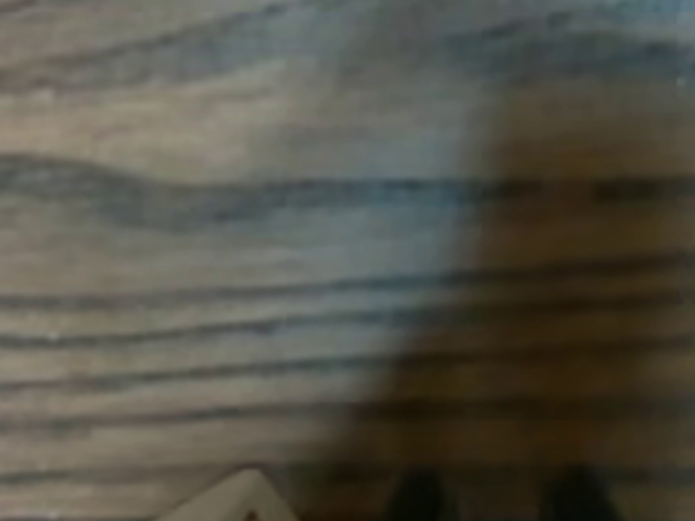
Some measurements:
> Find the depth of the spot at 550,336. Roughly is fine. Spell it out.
ten centimetres
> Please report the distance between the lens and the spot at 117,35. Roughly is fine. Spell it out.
eleven centimetres
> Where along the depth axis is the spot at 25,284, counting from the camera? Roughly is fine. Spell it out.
eleven centimetres
